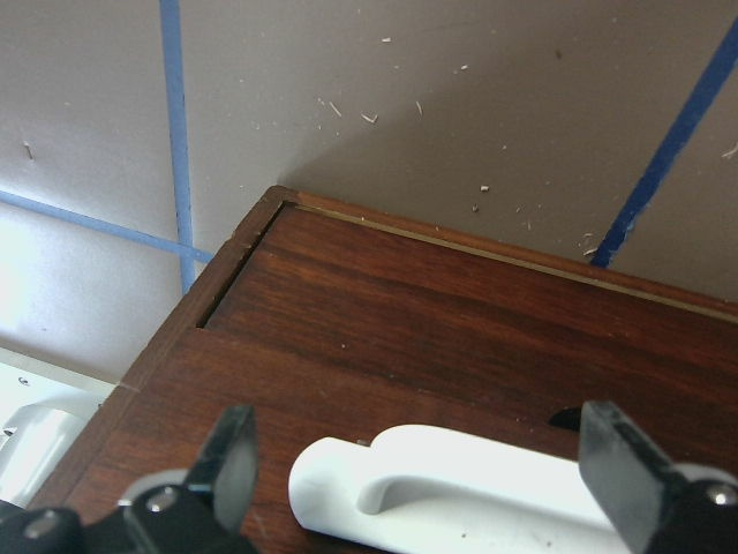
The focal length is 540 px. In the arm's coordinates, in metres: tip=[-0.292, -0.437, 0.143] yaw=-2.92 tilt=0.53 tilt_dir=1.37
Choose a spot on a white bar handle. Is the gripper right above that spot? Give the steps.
White bar handle: pixel (461, 486)
Going straight down, the gripper lands at: (472, 170)
Gap right in the image ~ 0.015 m (measured in the arm's xy plane; from this camera angle, the point appears left of the landing spot)
Gap up in the image ~ -0.018 m
Image right, in the arm's axes = (cos(yaw), sin(yaw)) = (cos(-2.92), sin(-2.92)) = (-0.976, -0.220)
Image up, in the arm's axes = (-sin(yaw), cos(yaw)) = (0.220, -0.976)
Move = gap right * image right + gap up * image up = 0.015 * (-0.976, -0.220) + (-0.018) * (0.220, -0.976) = (-0.019, 0.014) m
Target = tip + move = (-0.292, -0.437) + (-0.019, 0.014) = (-0.311, -0.423) m
Length of the move = sqrt((-0.019)**2 + 0.014**2) = 0.024 m
Lined up (within 0.02 m)? 0.024 >= 0.02, so no
